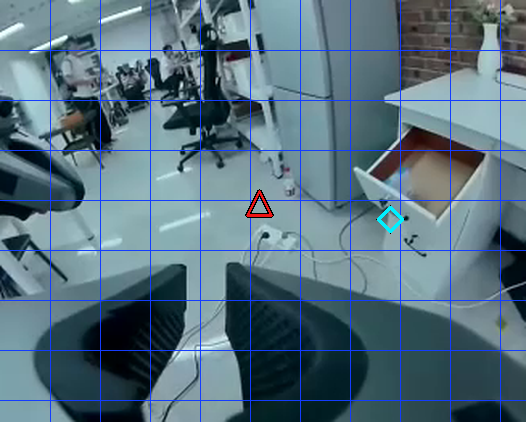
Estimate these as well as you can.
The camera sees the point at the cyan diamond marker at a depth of 1.18 metres.
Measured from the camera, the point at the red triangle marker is 1.80 metres away.
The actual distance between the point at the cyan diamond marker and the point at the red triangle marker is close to 0.89 metres.
